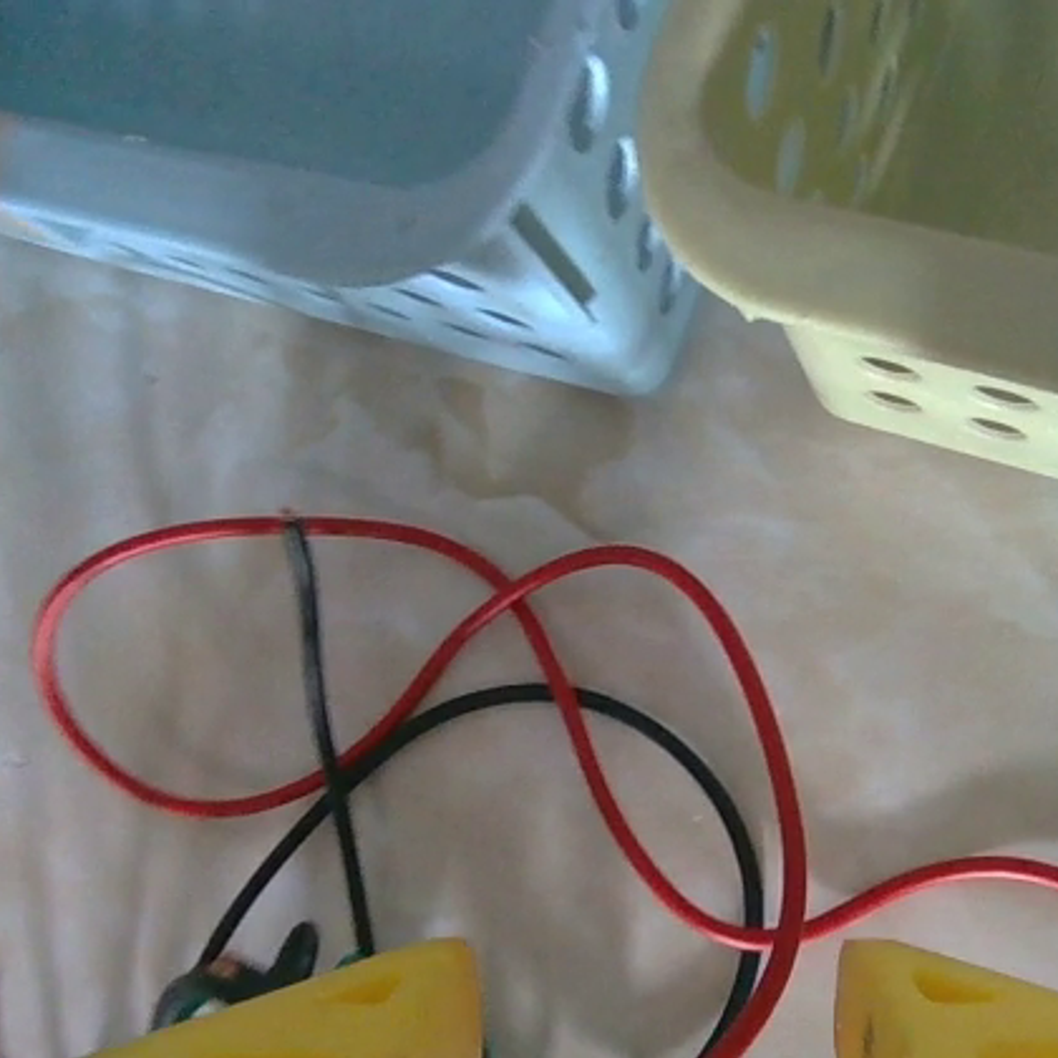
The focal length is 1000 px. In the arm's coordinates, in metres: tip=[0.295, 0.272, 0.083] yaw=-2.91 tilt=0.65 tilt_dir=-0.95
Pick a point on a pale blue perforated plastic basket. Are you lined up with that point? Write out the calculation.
Pale blue perforated plastic basket: pixel (112, 144)
Spot straight below the gripper: (776, 895)
Gap right in the picture: about -0.055 m
Gap up in the picture: about 0.088 m
Picture right, in the arm's axes = (cos(yaw), sin(yaw)) = (cos(-2.91), sin(-2.91)) = (-0.973, -0.230)
Picture up, in the arm's axes = (-sin(yaw), cos(yaw)) = (0.230, -0.973)
Move = gap right * picture right + gap up * picture up = -0.055 * (-0.973, -0.230) + 0.088 * (0.230, -0.973) = (0.074, -0.073) m
Target = tip + move = (0.295, 0.272) + (0.074, -0.073) = (0.369, 0.199) m
Length of the move = sqrt(0.074^2 + (-0.073)^2) = 0.104 m
Lined up (within 0.02 m)? 0.104 >= 0.02, so no
